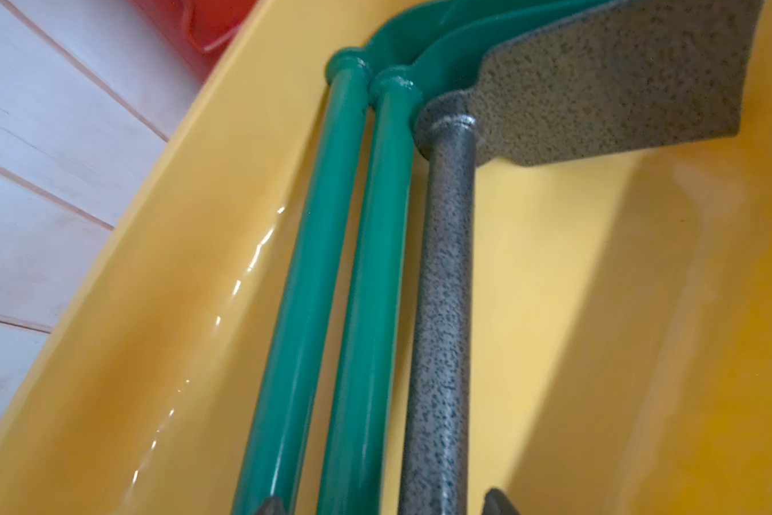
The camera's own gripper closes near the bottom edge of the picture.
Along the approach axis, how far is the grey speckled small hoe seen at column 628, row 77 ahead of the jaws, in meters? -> The grey speckled small hoe seen at column 628, row 77: 0.080 meters.
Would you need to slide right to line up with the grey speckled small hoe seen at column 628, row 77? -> yes
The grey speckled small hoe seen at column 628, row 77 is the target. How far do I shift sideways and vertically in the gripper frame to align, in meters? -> In the gripper's frame, pointing the fingers straight at the grey speckled small hoe seen at column 628, row 77 calls for a shift of 0.080 meters to the right and 0.089 meters up.
